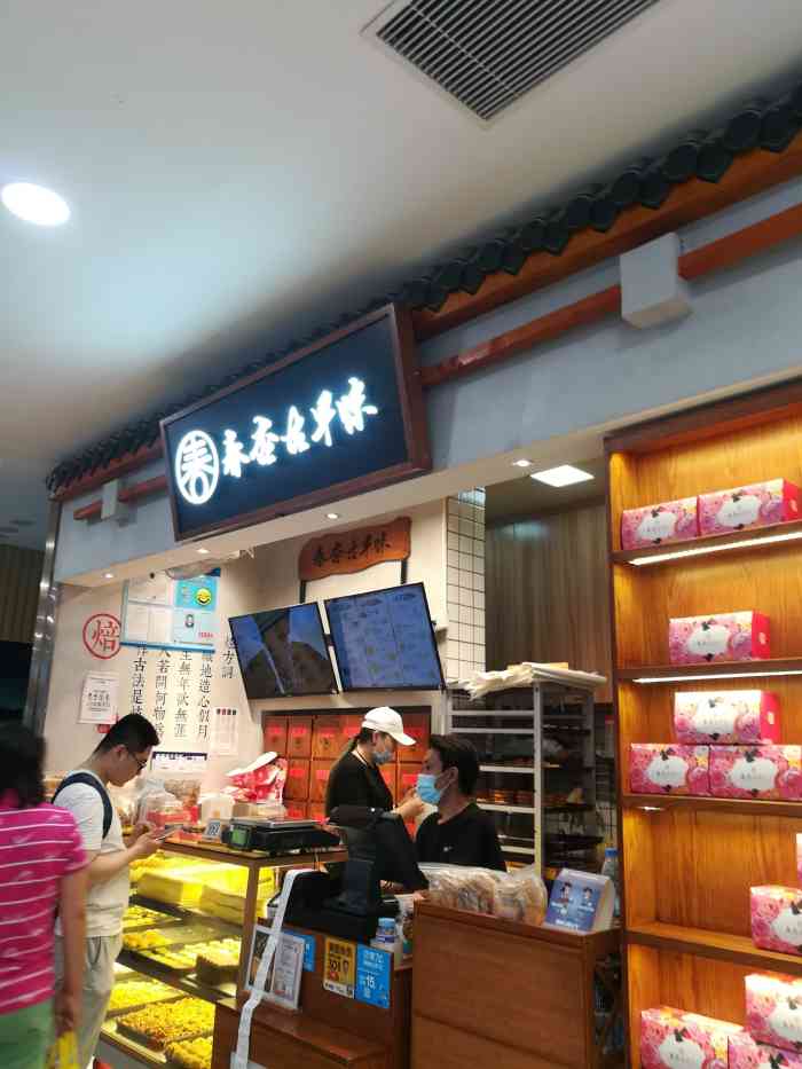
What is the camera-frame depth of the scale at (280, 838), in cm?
332.3
